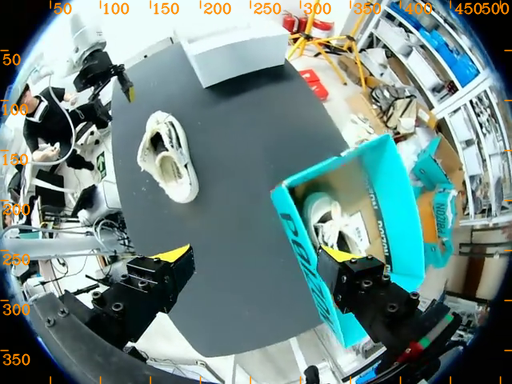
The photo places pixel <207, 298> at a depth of 35.6 centimeters.
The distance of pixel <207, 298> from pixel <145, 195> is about 31.8 centimeters.
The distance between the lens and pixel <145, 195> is 38.3 centimeters.
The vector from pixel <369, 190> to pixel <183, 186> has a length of 48.4 centimeters.
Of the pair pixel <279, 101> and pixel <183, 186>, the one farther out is pixel <279, 101>.
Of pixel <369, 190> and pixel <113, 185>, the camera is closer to pixel <369, 190>.
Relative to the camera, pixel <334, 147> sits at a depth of 42.8 centimeters.
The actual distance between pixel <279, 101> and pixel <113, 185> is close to 125.5 centimeters.
